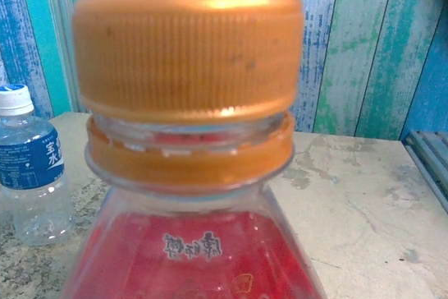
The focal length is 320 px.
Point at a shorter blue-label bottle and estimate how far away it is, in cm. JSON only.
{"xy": [24, 141], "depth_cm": 28.5}
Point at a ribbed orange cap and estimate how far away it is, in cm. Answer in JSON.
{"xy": [182, 58], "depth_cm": 3.6}
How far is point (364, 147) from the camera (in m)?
0.545
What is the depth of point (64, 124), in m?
0.684
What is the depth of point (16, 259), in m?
0.324
